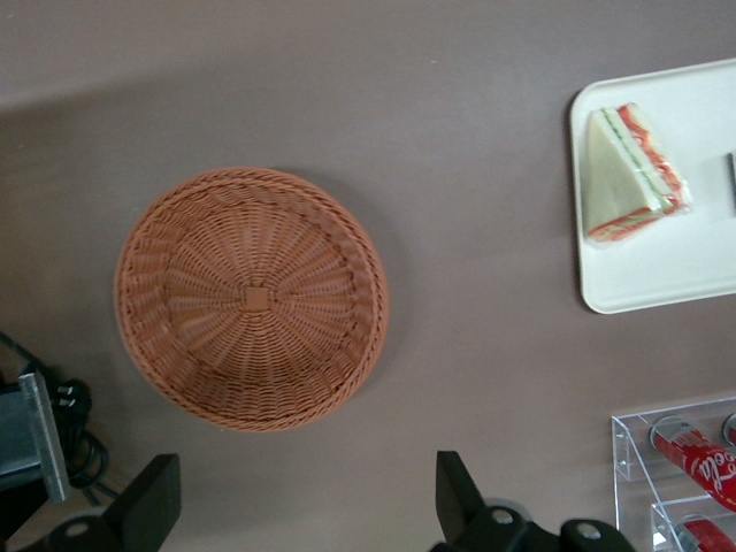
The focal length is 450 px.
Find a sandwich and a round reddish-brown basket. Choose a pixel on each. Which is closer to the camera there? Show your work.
Sandwich: pixel (633, 189), depth: about 43.9 cm
Round reddish-brown basket: pixel (251, 293), depth: about 51.3 cm
Comparison: 43.9 < 51.3
Closer to the camera: sandwich
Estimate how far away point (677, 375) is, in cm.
56.7
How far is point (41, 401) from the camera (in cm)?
47.4
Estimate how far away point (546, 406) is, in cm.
57.1
